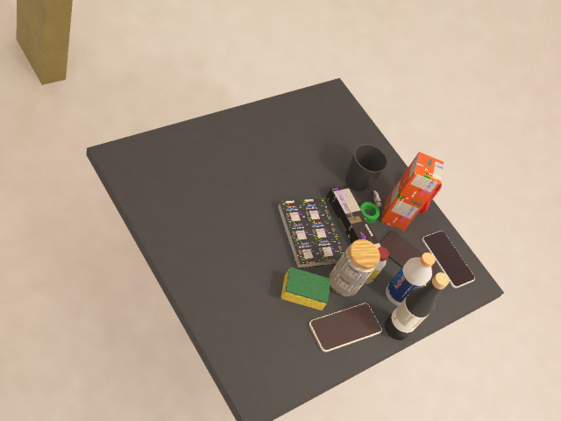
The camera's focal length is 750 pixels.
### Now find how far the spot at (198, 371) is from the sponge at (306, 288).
That's roughly 0.71 m.

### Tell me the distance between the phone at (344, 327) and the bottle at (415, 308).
approx 0.17 m

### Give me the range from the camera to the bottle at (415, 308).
Roughly 1.59 m.

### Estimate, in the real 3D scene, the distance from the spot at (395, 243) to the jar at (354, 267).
Approximately 0.25 m.

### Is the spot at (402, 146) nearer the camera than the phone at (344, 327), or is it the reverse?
The phone at (344, 327) is nearer.

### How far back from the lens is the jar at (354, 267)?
Maybe 1.63 m.

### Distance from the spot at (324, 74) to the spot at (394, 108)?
Around 0.32 m, point to point.

